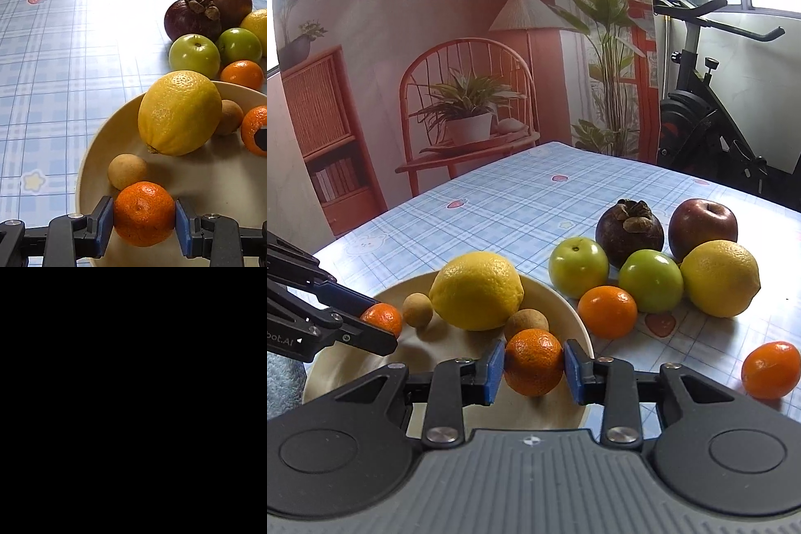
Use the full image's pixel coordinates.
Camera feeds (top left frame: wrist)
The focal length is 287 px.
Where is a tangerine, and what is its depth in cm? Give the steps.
Location: (144, 212)
Edge pixels: (144, 181), (144, 246)
Apparent size = 246 - 181 = 65 px
Real size ≈ 3.4 cm
Depth = focal length · real size / apparent size = 287 · 3.4 / 65 = 15.0 cm
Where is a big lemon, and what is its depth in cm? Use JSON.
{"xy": [179, 113], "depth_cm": 17.5}
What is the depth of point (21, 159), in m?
0.207
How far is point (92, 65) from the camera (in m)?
0.276
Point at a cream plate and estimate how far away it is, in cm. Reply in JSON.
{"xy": [225, 186], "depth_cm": 20.1}
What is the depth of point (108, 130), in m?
0.196
